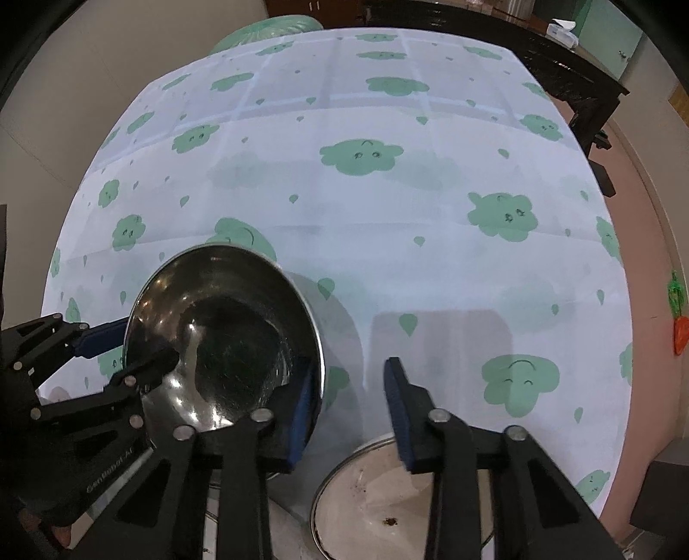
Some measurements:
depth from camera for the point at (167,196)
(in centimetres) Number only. 20.9
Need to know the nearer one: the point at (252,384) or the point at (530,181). point at (252,384)
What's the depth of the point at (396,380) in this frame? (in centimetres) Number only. 9.8
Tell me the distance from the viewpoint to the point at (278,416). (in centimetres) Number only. 7.5
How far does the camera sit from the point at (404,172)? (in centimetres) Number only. 19.0
